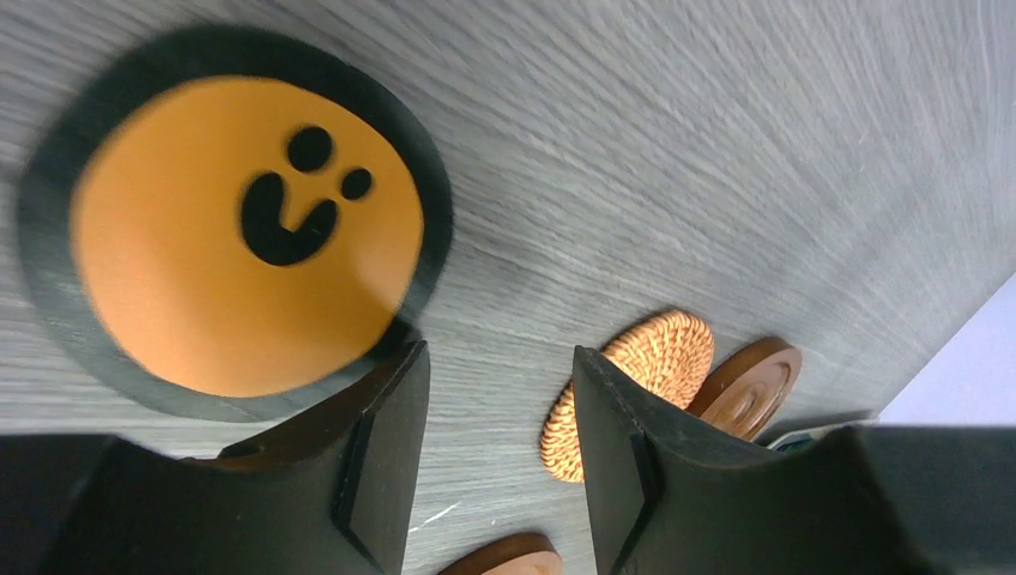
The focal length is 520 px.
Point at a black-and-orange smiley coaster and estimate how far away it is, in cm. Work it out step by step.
Location: (234, 200)
Edges: (47, 134), (416, 319)
Span in the image = sqrt((416 - 47)**2 + (319 - 134)**2) = 413 px
True span ~ 8.3 cm
Depth = focal length * true span / span in the image = 520 * 8.3 / 413 = 10.5 cm
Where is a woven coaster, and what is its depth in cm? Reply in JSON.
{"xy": [661, 352], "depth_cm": 21.7}
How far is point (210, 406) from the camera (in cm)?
12.2
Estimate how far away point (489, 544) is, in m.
0.248
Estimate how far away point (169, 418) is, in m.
0.118
